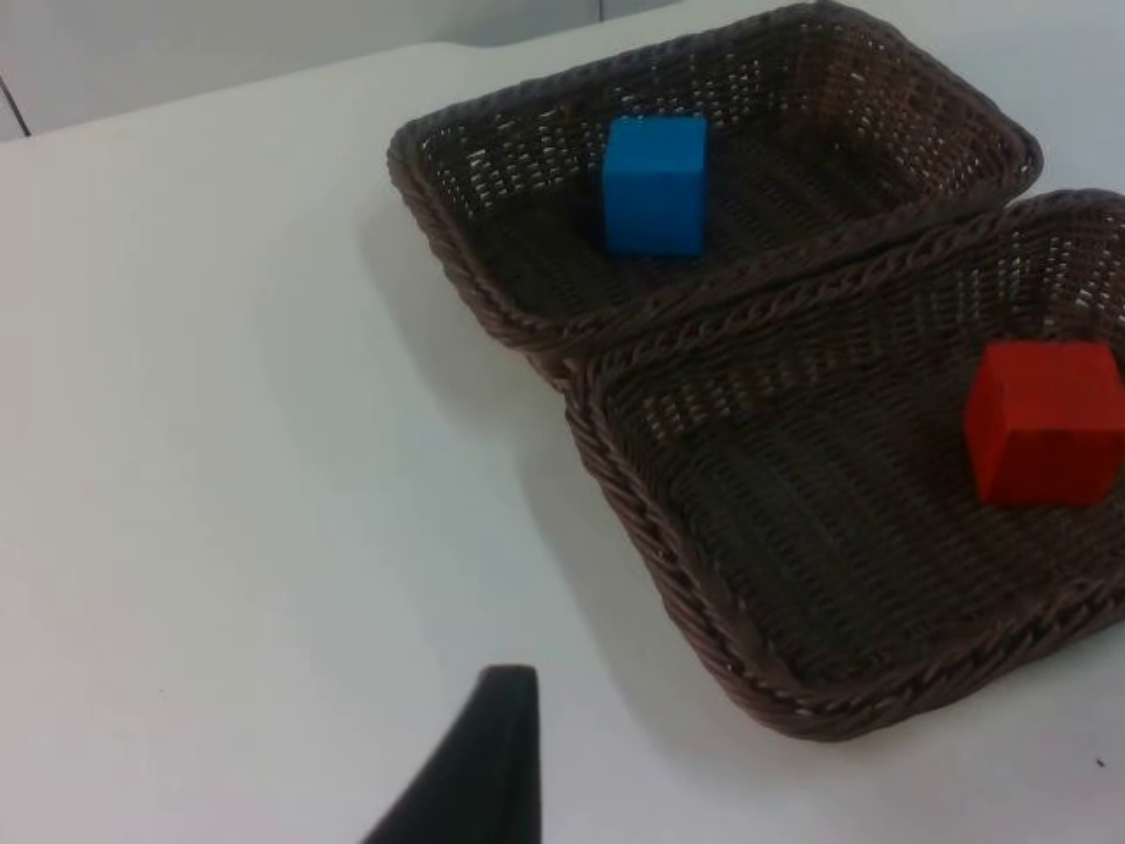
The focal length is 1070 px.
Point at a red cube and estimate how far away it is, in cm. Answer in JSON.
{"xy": [1046, 421], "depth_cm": 42.7}
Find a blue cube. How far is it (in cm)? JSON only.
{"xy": [654, 185], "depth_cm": 53.2}
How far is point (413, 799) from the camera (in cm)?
10.6
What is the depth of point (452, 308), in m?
0.575
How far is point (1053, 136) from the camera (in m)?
0.645
